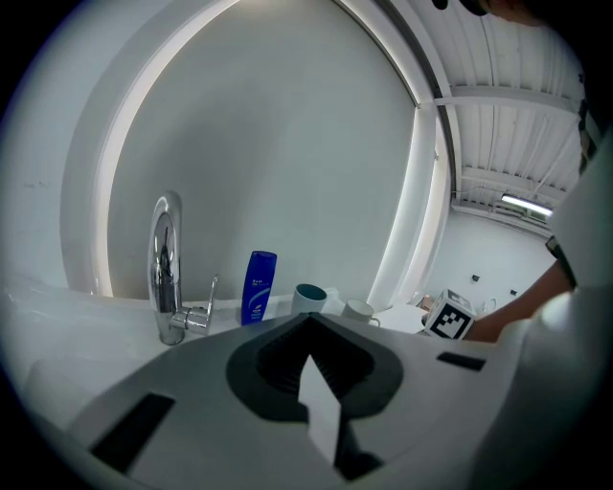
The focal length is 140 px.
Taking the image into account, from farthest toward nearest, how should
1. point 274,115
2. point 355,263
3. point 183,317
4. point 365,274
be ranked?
point 365,274
point 355,263
point 274,115
point 183,317

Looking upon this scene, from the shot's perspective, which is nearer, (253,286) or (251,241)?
(253,286)

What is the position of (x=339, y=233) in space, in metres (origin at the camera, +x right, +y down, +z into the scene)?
(0.154, -0.057, 0.666)

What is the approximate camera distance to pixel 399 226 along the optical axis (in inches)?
39.55

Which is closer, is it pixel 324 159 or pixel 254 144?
pixel 254 144

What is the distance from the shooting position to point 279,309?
0.366 metres

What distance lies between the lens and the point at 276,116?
0.349 m

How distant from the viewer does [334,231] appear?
64.3 cm

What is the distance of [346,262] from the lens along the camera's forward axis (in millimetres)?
772

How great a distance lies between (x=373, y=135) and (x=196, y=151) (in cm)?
78.9

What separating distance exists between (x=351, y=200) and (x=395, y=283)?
79.5cm

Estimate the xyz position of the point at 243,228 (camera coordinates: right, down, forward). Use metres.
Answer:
(-0.187, -0.051, 0.408)

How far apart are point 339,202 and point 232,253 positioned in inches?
18.48

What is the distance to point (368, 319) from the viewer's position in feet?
1.162

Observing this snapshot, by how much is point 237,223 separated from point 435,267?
11.088 ft

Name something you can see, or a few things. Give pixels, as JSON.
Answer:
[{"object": "tap", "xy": [166, 268]}]

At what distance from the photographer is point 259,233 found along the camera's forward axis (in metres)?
0.442

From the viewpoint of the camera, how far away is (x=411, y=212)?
37.46 inches
